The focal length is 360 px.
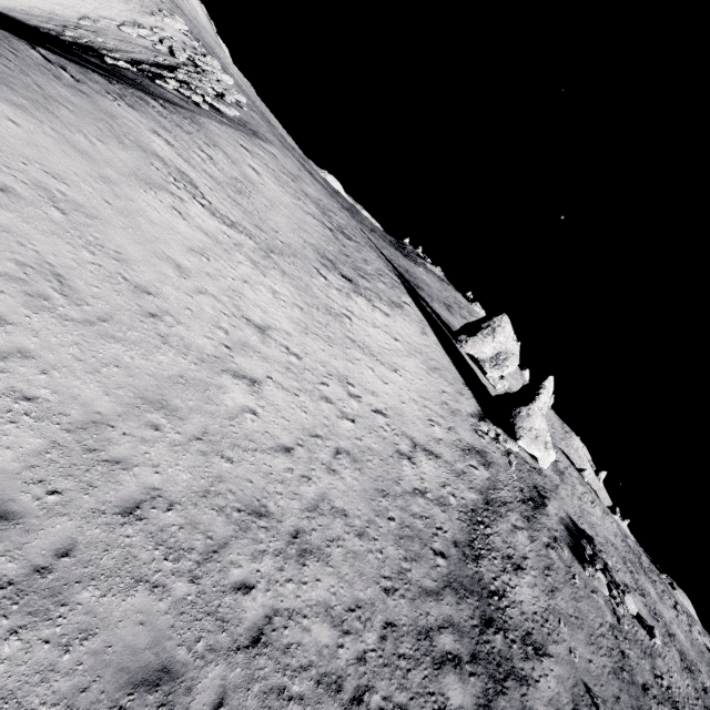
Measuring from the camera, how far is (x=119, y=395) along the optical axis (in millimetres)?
8977

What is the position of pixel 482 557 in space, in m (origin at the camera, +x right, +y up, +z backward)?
(6.12, -9.76, -17.11)

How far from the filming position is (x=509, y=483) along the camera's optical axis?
2470cm

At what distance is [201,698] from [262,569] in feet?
9.08

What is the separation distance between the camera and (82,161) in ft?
39.8

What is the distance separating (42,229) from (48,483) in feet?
23.1

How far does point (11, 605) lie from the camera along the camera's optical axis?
5.51 metres

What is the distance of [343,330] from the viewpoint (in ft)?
70.6

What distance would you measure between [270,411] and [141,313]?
524cm

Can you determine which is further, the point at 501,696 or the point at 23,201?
the point at 501,696

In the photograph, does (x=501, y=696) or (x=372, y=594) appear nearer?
(x=372, y=594)

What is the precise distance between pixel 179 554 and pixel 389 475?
1016cm

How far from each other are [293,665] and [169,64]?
48548 mm

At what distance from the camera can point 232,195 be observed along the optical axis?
65.3 feet

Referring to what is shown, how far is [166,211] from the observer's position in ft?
47.4

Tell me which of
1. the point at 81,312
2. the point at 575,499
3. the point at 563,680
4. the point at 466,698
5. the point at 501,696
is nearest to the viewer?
the point at 81,312

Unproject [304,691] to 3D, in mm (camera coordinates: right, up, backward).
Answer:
(-1162, -7751, -8172)

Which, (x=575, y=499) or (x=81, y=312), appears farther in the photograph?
(x=575, y=499)

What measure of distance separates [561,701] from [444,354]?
2433 centimetres

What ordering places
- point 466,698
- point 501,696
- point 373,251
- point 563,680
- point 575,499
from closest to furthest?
point 466,698 → point 501,696 → point 563,680 → point 575,499 → point 373,251

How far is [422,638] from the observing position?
462 inches

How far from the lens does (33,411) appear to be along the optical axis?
7.31 metres

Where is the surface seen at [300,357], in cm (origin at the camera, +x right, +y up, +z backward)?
(-255, -13, -1648)
